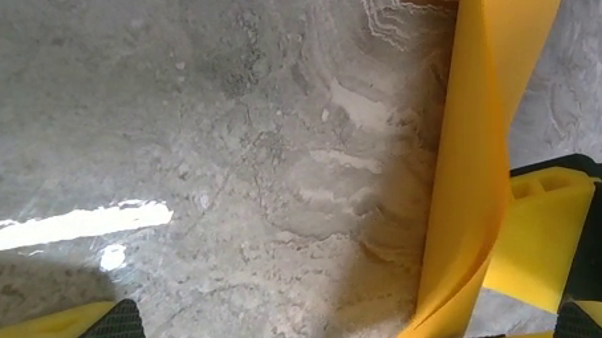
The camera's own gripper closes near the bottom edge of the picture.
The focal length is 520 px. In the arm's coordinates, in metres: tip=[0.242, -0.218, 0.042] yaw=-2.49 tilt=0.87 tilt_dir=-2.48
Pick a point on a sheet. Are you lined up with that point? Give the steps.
Sheet: at (513, 15)
Spot straight below the gripper: (232, 255)
Error right in the picture ≈ 0.115 m
Error up in the picture ≈ 0.034 m
Picture right, in the arm's axes = (cos(yaw), sin(yaw)) = (cos(-2.49), sin(-2.49)) = (-0.795, -0.606)
Picture up, in the arm's axes = (-sin(yaw), cos(yaw)) = (0.606, -0.795)
Move = error right × picture right + error up × picture up = 0.115 × (-0.795, -0.606) + 0.034 × (0.606, -0.795) = (-0.071, -0.097) m
Goal = tip + move = (0.242, -0.218) + (-0.071, -0.097) = (0.171, -0.315) m
Length of the move = √((-0.071)² + (-0.097)²) = 0.120 m
Lined up (within 0.02 m)? 0.120 ≥ 0.02, so no
